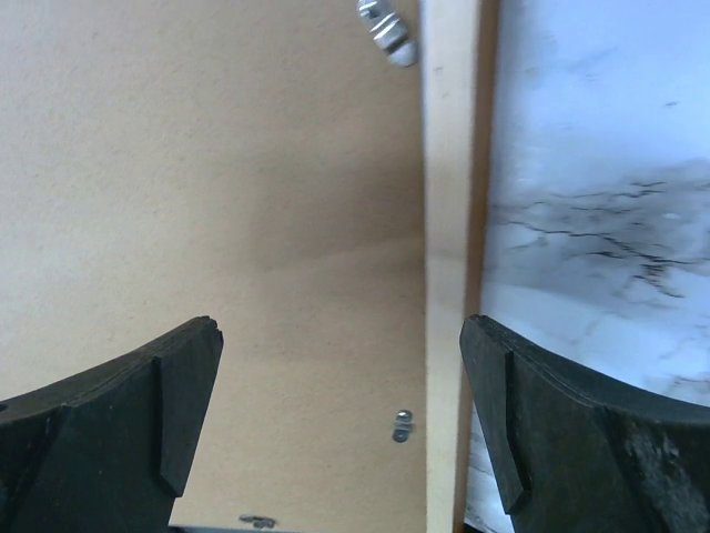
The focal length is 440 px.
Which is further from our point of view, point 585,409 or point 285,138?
point 285,138

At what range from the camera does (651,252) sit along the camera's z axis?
133mm

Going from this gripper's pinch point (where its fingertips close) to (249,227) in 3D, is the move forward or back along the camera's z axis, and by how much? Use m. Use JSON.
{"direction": "forward", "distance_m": 0.032}

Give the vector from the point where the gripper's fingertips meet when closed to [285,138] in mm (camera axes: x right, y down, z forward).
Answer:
(-20, -67, 8)

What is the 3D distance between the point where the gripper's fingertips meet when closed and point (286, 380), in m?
0.091

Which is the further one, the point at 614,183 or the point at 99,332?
the point at 99,332

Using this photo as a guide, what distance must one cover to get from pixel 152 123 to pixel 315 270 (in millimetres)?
88

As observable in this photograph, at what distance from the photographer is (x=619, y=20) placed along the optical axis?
0.365 ft

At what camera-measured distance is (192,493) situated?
290mm

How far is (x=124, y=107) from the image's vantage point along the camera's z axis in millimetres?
173

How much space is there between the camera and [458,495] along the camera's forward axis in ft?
0.762

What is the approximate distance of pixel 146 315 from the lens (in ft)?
0.734

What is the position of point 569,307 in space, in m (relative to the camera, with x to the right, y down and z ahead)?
(0.076, 0.014, 0.156)

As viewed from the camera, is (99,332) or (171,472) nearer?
(171,472)

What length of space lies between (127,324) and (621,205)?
0.229 meters

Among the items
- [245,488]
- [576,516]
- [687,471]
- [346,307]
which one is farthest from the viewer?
[245,488]

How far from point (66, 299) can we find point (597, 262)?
246 millimetres

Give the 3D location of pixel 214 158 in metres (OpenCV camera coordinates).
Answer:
(-0.056, -0.043, 0.169)

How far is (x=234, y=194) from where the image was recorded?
174 mm

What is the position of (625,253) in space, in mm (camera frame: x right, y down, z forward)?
(85, -5, 137)

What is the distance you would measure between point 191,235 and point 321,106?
0.086m

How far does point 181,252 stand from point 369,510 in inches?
7.71

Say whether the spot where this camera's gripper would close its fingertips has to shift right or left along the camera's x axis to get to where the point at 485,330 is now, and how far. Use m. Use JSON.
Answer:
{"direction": "right", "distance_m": 0.043}

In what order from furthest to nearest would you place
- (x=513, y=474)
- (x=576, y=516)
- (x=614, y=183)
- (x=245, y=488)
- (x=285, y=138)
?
1. (x=245, y=488)
2. (x=285, y=138)
3. (x=614, y=183)
4. (x=513, y=474)
5. (x=576, y=516)

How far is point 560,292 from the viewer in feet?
0.510

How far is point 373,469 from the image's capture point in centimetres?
25.1

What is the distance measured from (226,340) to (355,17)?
15.7 centimetres
